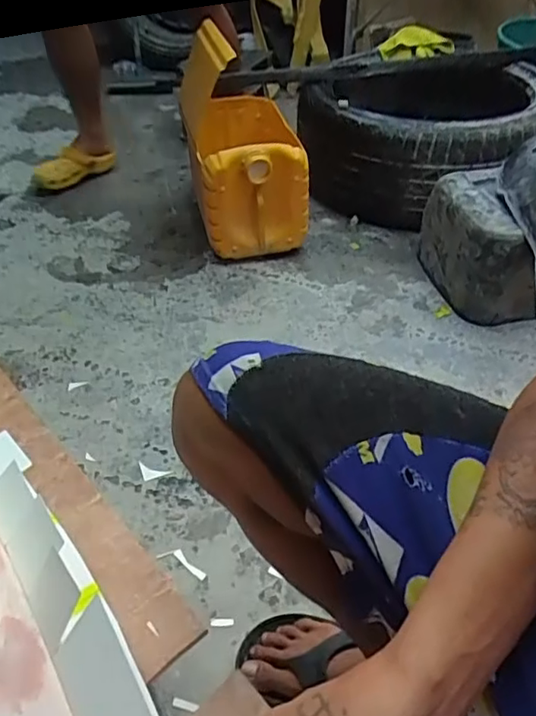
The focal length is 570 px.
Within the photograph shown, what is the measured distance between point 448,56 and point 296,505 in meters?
1.593

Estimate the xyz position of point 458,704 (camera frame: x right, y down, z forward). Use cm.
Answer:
(10.1, 18.3, 30.0)

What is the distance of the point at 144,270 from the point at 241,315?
0.281 m

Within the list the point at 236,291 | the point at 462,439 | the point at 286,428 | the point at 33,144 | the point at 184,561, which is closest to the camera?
the point at 286,428

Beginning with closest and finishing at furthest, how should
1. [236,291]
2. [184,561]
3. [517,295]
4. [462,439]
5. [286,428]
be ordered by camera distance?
[286,428] → [462,439] → [184,561] → [517,295] → [236,291]

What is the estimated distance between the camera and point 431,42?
1629mm

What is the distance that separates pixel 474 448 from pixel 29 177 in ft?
5.407

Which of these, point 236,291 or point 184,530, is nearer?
point 184,530

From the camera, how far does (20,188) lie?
1.648 metres

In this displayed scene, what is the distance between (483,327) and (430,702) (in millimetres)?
949

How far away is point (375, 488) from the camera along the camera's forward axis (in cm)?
38.2

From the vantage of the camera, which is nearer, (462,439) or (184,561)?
(462,439)

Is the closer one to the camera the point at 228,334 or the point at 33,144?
the point at 228,334

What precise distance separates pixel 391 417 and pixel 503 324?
0.839 m

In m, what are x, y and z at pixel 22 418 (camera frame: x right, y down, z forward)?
(-0.296, 0.073, 0.685)

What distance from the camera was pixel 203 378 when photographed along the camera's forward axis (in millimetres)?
390

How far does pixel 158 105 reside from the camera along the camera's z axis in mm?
2094

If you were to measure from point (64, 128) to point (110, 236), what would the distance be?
71.5 cm

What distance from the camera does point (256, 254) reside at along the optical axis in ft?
4.360

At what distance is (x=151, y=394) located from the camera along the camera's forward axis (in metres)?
1.038

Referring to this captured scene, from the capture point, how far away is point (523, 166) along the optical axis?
1082mm

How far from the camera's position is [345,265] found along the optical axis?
1297 mm

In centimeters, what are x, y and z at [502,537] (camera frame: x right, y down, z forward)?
(13.9, 10.6, 33.7)
